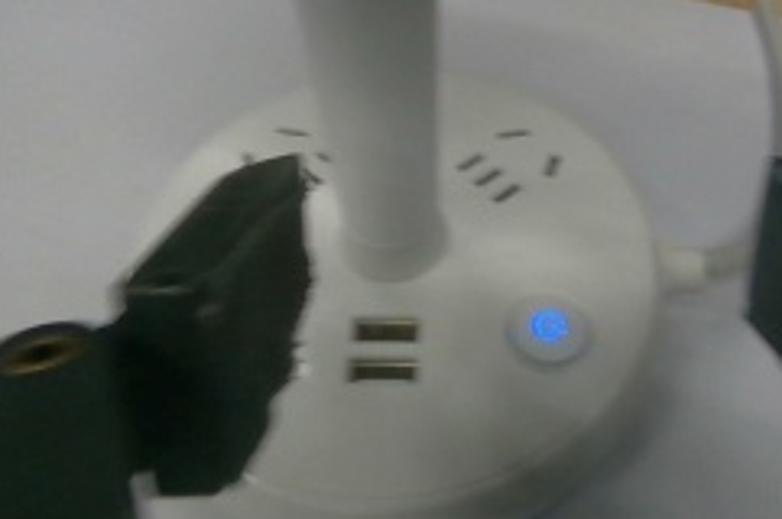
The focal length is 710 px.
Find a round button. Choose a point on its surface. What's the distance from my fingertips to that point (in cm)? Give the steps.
Where the fingertips would meet: pixel (515, 209), depth ≈ 11.2 cm
Round button: pixel (549, 325), depth ≈ 14.3 cm
Ahead = object depth − fingertip depth = 14.3 − 11.2 = 3.1 cm
Right of the fingertips ≈ 0.9 cm
Down from the fingertips ≈ 2.5 cm
Distance = √(ahead² + right² + down²) = √(3.1² + 0.9² + 2.5²) = 4.1 cm
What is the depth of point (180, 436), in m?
0.07
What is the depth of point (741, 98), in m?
0.23
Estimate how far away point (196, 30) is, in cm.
25.4
